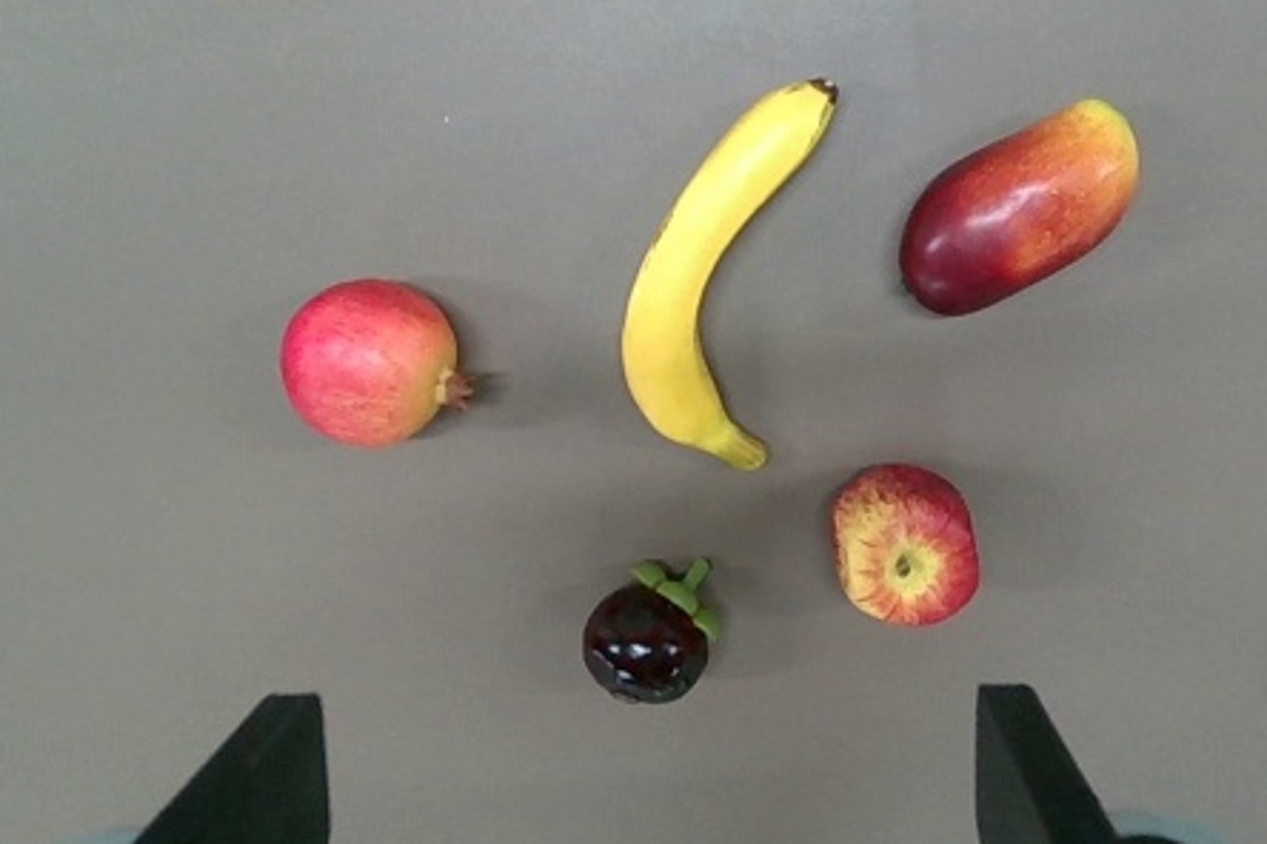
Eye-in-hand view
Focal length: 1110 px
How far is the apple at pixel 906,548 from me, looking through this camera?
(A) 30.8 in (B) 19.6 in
B
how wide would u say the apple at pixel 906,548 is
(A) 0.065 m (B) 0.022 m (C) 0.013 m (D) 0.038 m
A
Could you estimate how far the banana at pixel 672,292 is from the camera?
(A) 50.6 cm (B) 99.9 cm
A
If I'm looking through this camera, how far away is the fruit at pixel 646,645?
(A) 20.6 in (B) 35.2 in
A
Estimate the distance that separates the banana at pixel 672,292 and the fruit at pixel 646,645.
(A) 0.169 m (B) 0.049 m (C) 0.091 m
A
